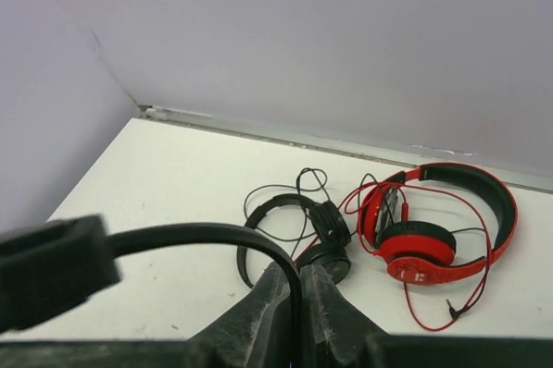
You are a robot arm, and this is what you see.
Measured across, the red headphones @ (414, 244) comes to 19.1 centimeters.
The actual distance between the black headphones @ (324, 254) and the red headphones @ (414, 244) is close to 11.0 centimeters.
